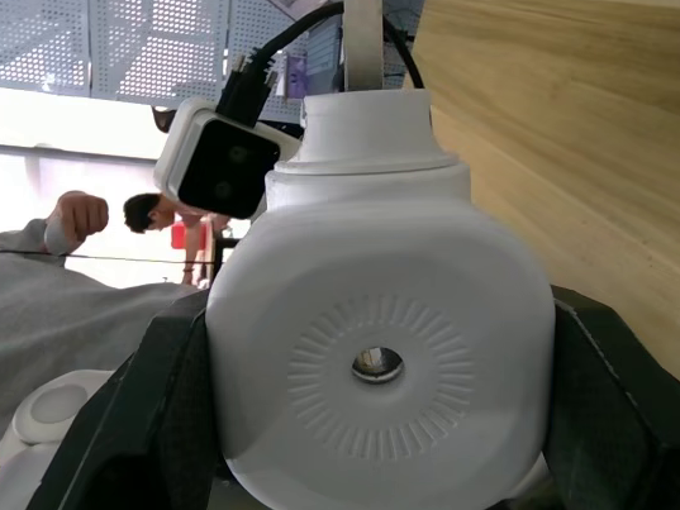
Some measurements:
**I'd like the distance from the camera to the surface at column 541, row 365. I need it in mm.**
81 millimetres

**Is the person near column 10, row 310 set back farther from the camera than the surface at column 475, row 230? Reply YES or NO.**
YES

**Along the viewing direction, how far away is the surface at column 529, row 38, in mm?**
445 millimetres

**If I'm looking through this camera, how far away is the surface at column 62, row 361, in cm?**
80.3 centimetres

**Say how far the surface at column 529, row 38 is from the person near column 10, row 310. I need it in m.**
0.872 metres

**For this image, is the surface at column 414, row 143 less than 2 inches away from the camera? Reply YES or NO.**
NO

